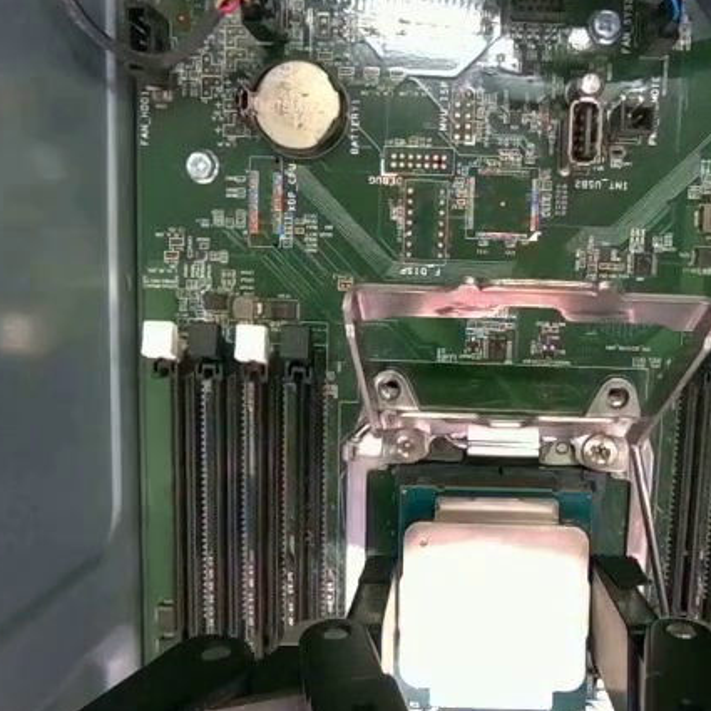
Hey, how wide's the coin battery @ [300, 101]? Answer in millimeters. 21 millimeters
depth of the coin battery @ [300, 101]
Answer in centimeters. 15.4 centimeters
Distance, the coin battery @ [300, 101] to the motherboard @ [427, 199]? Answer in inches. 1.5 inches
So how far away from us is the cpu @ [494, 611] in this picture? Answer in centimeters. 15.1 centimeters
